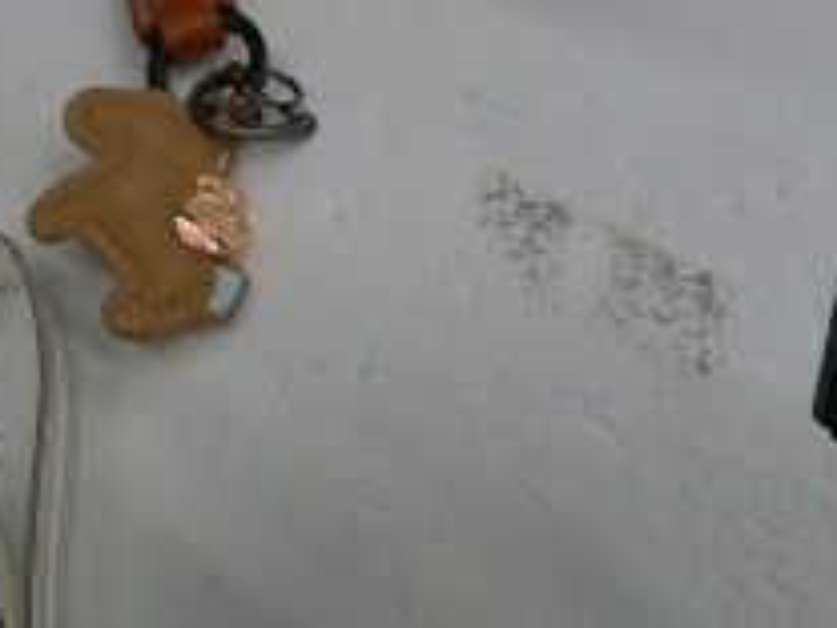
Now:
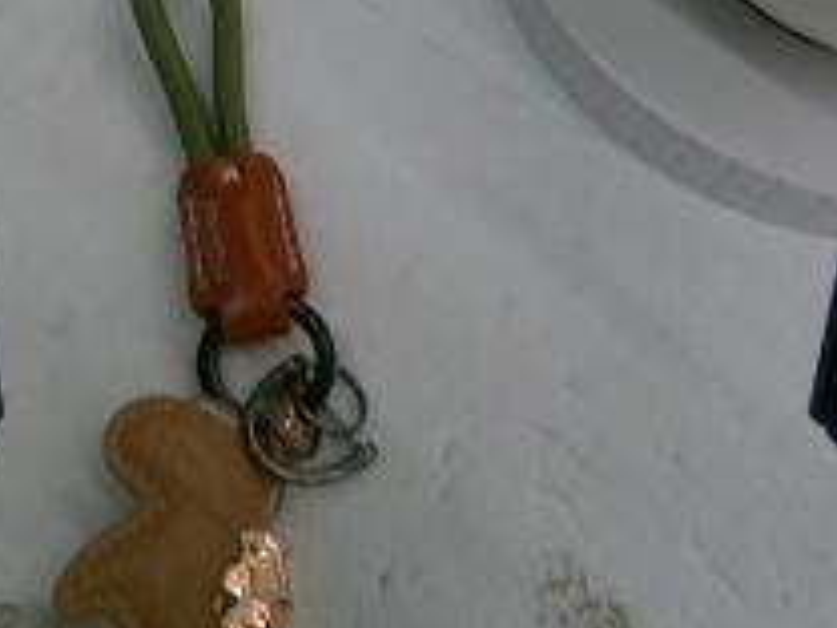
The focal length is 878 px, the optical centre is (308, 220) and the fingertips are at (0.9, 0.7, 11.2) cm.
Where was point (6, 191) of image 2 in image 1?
out of view
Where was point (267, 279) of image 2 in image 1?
[200, 2]
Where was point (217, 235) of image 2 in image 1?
out of view
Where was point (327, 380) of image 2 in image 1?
[264, 68]
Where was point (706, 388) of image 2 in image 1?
[610, 44]
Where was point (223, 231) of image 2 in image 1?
out of view
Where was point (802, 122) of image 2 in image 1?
out of view
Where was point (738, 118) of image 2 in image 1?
out of view
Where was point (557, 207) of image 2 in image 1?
out of view
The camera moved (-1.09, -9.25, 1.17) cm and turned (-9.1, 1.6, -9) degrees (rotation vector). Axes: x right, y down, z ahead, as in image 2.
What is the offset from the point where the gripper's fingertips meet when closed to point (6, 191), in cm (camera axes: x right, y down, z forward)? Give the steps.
Match in image 1: out of view, so can't triangulate
Estimated depth ≈ 19.0 cm
Right of the camera = (x − centre x) × depth / focal length = (6 − 308) × 19.0 / 878 = -6.5 cm
Down from the camera = (y − centre y) × depth / focal length = (191 − 220) × 19.0 / 878 = -0.6 cm
From the fingertips = (right, down, depth) − fingertips = (-6.5, -0.6, 19.0) − (0.9, 0.7, 11.2) = (-7.4, -1.3, 7.8) cm
Would the fingertips close on that exact spot? no
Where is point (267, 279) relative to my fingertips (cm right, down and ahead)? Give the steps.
Match in image 1: (200, 2)
Lens distortion: small
Corrected for the turn = (200, 2) rotated by (9.1, -1.6, 9) degrees = (217, -171)
Disparity in y = -171 − 279 = -450 px
Pixels from centre = -171 − 220 = -391 px
Depth = (focal length × move down − pixels from centre × move ahead) / disparity = (878 × (-9.25) − (-391) × 1.17) / (-450) = (-8121.5 − (-457.47)) / (-450) = -7664.03 / (-450) = 17.0 cm
Right of the camera = (x − centre x) × depth / focal length = (267 − 308) × 17.0 / 878 = -0.8 cm
Down from the camera = (y − centre y) × depth / focal length = (279 − 220) × 17.0 / 878 = 1.1 cm
From the fingertips = (right, down, depth) − fingertips = (-0.8, 1.1, 17.0) − (0.9, 0.7, 11.2) = (-1.7, 0.4, 5.8) cm
Would the fingertips close on that exact spot? no
